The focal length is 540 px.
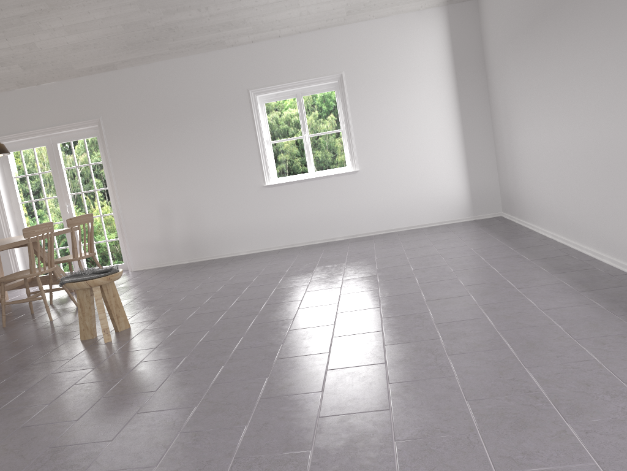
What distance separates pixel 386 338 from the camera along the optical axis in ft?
10.1

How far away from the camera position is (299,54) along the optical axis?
22.3ft

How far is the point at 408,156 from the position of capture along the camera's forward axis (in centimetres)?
685

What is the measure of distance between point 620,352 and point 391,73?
5026 mm

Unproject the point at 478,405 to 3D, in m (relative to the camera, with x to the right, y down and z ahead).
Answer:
(0.65, 0.67, 2.13)

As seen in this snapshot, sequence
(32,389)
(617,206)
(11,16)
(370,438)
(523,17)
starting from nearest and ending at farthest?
(370,438), (32,389), (617,206), (523,17), (11,16)

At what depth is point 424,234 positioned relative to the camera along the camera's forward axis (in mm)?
6423

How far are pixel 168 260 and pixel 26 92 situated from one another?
2887mm

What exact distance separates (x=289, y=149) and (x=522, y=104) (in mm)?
3018

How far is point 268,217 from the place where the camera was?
7140mm

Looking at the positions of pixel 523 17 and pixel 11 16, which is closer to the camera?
pixel 523 17

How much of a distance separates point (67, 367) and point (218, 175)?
396cm

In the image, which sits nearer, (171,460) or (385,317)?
(171,460)

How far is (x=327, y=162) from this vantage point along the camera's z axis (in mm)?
7171

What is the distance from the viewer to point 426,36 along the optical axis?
663 cm

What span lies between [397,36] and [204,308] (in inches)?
164

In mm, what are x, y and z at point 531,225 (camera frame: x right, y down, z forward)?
(2255, -98, 5610)

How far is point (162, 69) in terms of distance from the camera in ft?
22.9

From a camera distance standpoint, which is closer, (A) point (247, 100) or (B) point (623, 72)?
(B) point (623, 72)

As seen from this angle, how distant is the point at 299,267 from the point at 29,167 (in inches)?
176

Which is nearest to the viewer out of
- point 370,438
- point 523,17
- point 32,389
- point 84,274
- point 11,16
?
point 370,438

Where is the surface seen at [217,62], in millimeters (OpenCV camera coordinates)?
(-1227, -2201, 6910)

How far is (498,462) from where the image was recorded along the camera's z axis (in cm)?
175
